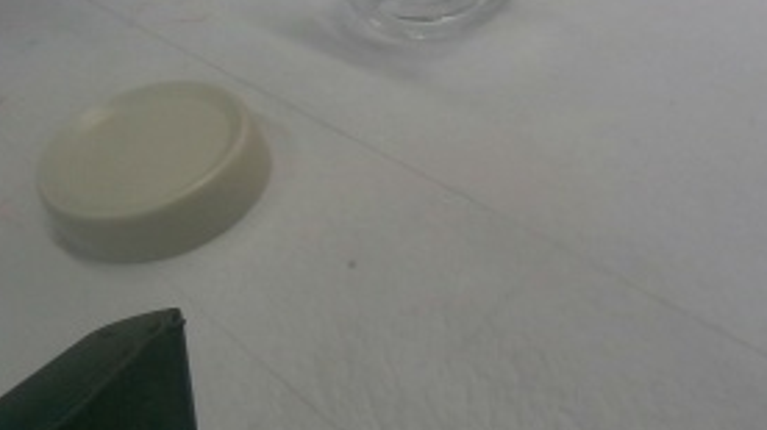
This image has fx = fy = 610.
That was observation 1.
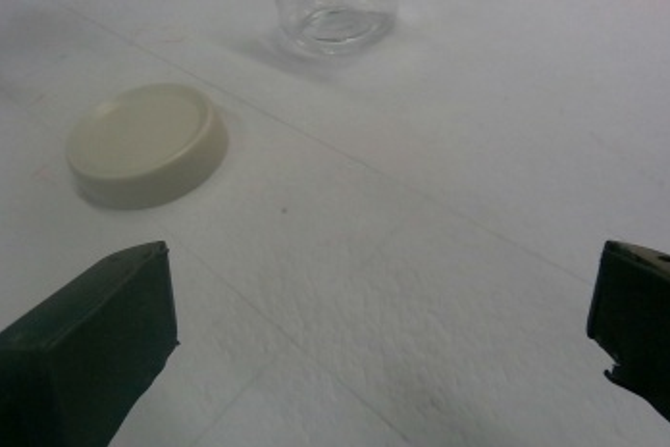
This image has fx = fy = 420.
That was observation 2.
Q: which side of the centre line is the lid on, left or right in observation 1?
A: Left.
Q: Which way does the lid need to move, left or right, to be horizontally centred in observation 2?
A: Right.
